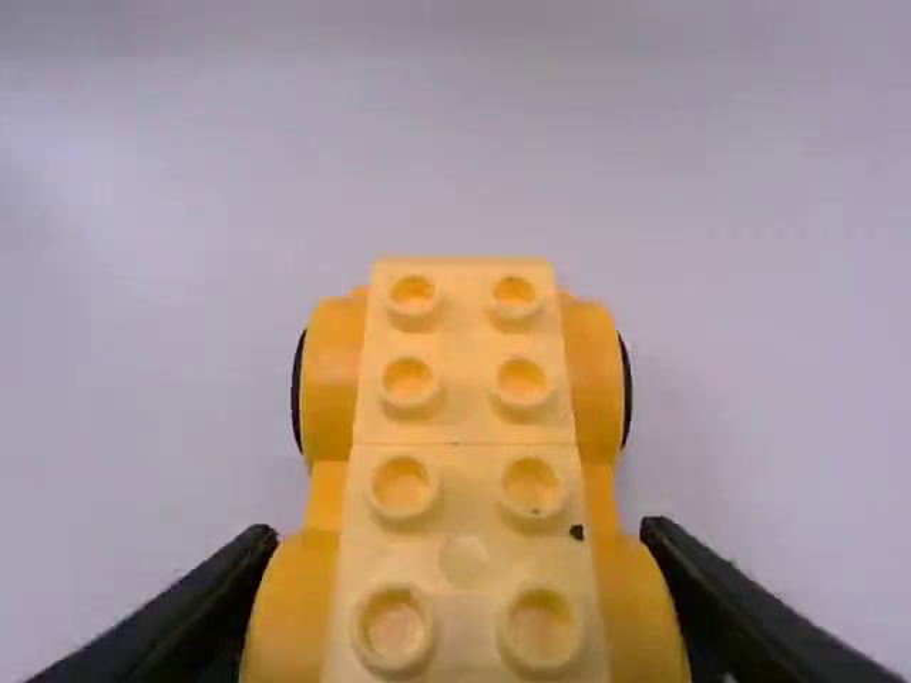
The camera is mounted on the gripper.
> I need the distance between the fingertips and the yellow taxi located at (464,427). Measure in cm. Digits only.
2.9
